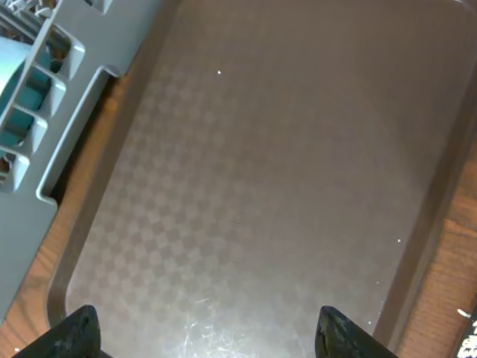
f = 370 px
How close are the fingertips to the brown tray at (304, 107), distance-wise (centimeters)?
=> About 25.9 cm.
